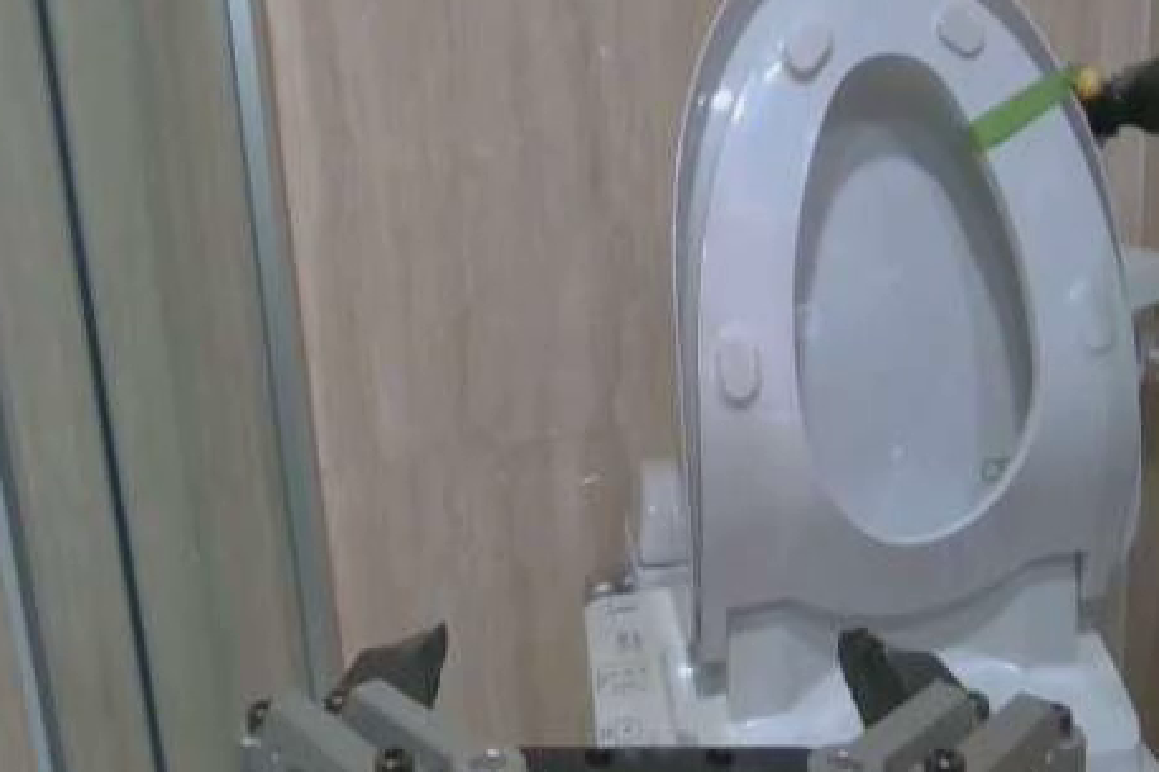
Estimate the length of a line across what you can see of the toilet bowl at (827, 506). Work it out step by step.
Real size ~ 47.1 cm
Opposite edges: (632, 554), (1139, 431)
Size in pixels = sqrt((1139 - 632)**2 + (554 - 431)**2) = 522 px
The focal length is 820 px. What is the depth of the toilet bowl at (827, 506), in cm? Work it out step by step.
Depth = focal length * real size / size in pixels = 820 * 47.1 / 522 = 74.0 cm
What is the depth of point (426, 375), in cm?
100.8
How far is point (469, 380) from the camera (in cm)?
101.4
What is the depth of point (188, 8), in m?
0.889
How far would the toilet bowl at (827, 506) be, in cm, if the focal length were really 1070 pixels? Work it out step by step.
Depth = focal length * real size / size in pixels = 1070 * 47.1 / 522 = 96.5 cm
